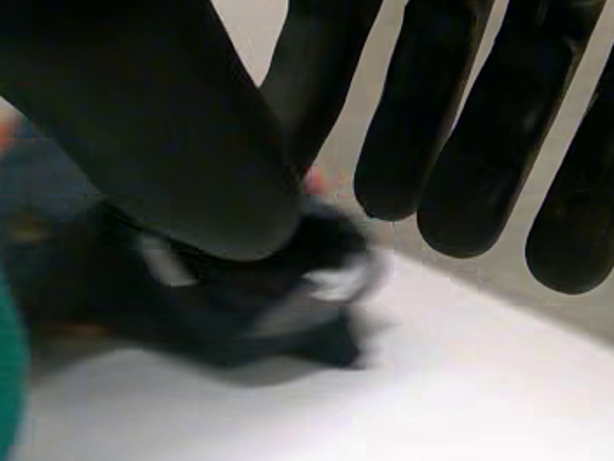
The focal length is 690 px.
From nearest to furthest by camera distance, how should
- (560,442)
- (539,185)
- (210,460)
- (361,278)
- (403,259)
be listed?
(210,460) < (560,442) < (361,278) < (539,185) < (403,259)

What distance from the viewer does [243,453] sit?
0.360 meters

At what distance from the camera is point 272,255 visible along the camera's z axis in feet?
1.686

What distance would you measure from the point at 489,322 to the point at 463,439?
0.233m

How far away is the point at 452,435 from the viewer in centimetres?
40.7

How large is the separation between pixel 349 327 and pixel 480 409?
10.4cm

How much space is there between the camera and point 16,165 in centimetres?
43.8

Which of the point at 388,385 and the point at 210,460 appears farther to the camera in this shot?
the point at 388,385

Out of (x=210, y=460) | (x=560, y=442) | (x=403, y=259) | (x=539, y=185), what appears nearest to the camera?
(x=210, y=460)

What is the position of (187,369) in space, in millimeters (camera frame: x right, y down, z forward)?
(-75, 89, 440)

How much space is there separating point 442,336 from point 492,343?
0.149 feet

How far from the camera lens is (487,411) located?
0.444 m

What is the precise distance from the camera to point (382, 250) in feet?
2.659

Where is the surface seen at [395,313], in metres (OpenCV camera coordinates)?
(0.078, 0.073, 0.599)

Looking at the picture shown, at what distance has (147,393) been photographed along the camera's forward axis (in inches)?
15.99

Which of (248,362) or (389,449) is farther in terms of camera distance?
(248,362)

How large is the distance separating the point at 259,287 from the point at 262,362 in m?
0.051

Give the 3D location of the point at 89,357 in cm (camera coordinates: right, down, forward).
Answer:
(-13.5, 8.0, 43.6)

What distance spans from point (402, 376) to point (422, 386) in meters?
0.018

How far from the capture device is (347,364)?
470 mm

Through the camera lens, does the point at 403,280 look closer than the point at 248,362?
No

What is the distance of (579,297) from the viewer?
24.99 inches

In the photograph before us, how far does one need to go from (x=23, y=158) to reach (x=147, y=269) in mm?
108
